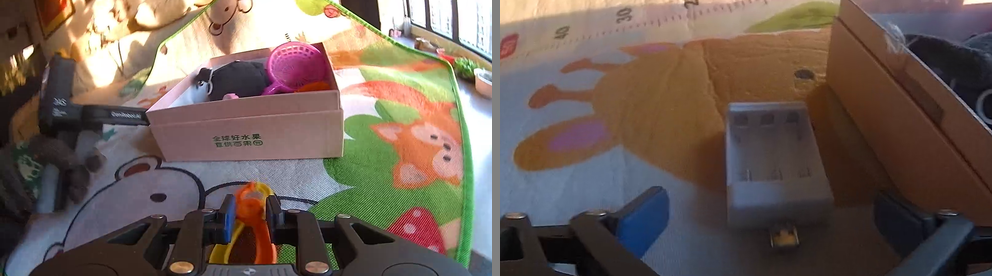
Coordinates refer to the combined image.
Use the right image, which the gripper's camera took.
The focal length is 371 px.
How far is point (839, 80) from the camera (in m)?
0.238
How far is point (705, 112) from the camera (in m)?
0.231
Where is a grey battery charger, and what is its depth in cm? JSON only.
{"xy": [775, 163], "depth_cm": 17.7}
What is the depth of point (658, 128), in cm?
21.4
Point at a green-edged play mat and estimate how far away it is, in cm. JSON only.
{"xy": [581, 93], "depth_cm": 23.4}
